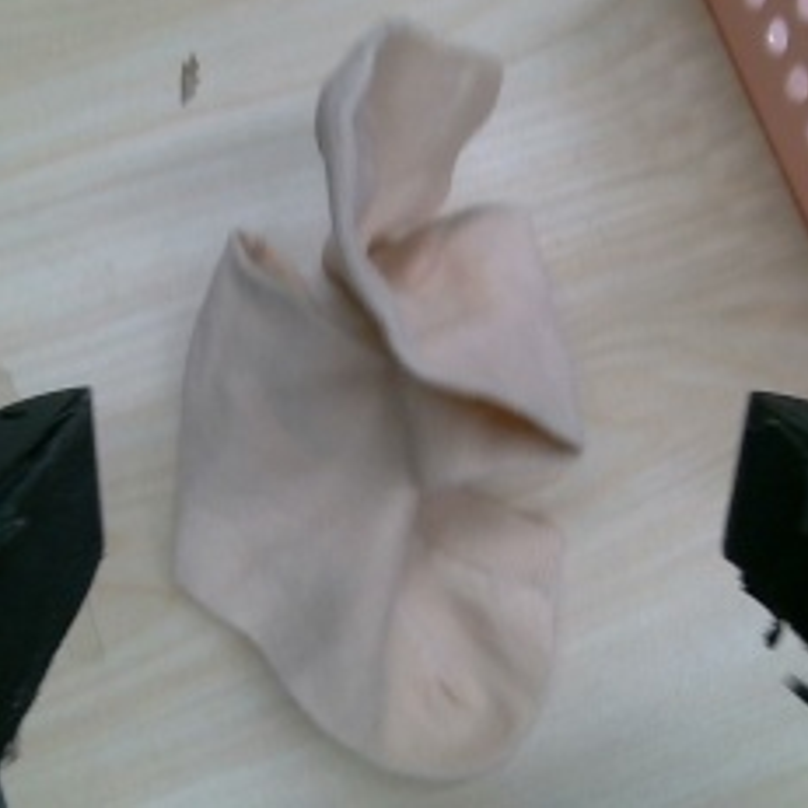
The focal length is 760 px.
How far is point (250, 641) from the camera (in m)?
0.210
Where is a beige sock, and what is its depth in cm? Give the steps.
Position in the image: (379, 397)
Endpoints: (186, 373), (578, 421)
Apparent span = √((578 - 186)² + (421 - 373)²) = 395 px
Actual span ≈ 11.2 cm
Depth = focal length × actual span / apparent span = 760 × 11.2 / 395 = 21.5 cm
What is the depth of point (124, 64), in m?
0.233
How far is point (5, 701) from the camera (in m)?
0.070
